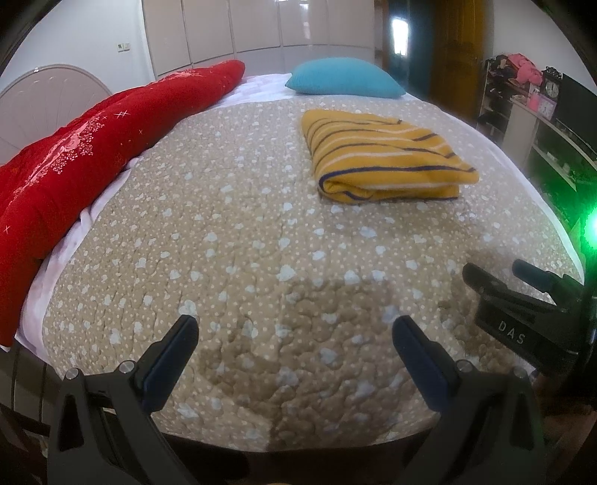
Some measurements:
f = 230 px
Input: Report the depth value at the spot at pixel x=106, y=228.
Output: 29.4 cm.
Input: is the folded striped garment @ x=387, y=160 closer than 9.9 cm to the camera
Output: No.
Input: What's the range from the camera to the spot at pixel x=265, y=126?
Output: 49.3 cm.
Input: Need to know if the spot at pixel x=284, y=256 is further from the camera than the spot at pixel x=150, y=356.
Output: Yes.
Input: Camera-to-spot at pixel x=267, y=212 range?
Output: 28.4 cm.
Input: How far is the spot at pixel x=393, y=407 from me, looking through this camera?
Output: 13.6 cm.
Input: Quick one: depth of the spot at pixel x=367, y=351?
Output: 16.7 cm.
